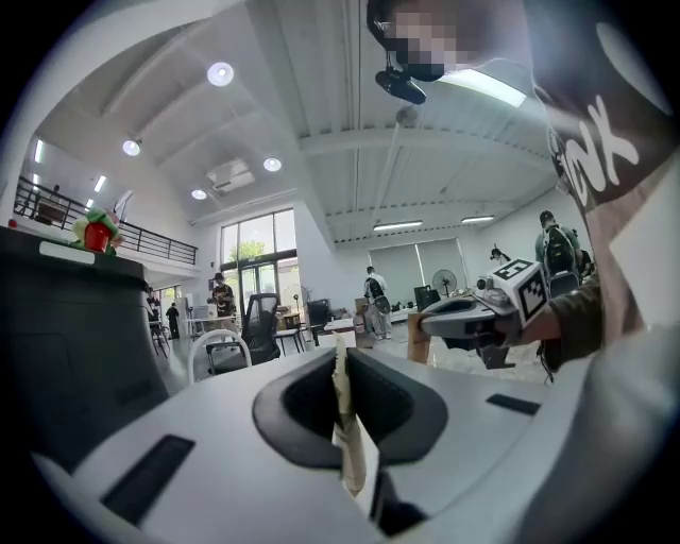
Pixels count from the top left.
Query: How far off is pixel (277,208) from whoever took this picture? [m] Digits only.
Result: 5.66
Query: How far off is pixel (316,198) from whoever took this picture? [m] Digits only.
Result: 2.30
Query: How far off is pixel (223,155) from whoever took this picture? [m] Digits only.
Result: 3.86
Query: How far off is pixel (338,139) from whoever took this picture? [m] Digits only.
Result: 1.45
